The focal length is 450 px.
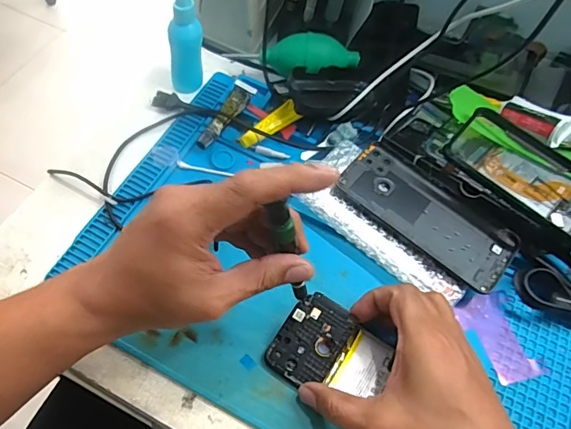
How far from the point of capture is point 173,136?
0.462 meters

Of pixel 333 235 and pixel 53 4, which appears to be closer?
pixel 333 235

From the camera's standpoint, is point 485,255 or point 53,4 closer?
point 485,255

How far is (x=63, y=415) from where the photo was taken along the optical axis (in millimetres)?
531

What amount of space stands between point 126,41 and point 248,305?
184.0cm

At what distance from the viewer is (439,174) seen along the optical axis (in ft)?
1.470

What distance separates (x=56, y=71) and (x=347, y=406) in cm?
175.8

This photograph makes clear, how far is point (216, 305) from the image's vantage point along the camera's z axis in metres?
0.269

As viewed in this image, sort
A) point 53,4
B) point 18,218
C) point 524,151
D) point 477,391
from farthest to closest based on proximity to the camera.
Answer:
point 53,4
point 524,151
point 18,218
point 477,391

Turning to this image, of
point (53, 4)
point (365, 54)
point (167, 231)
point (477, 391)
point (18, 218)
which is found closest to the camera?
point (167, 231)

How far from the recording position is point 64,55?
1.673 metres

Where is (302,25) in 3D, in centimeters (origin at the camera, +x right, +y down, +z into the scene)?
(1.6, -20.7, 51.2)

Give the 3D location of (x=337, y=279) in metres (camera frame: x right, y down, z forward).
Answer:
(0.046, 0.059, 0.411)

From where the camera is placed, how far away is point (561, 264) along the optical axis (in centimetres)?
44.8

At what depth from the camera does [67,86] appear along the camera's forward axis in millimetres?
1700

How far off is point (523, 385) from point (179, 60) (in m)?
0.437

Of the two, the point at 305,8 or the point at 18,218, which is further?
the point at 305,8

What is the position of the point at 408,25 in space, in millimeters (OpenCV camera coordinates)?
(139, -215, 545)

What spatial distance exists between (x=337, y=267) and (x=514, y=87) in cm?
30.1

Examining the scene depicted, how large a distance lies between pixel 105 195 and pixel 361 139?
26.9 cm

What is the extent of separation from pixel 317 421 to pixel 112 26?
191.8 cm

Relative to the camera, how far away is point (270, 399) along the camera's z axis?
34.0 cm

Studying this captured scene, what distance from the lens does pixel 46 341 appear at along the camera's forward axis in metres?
0.263
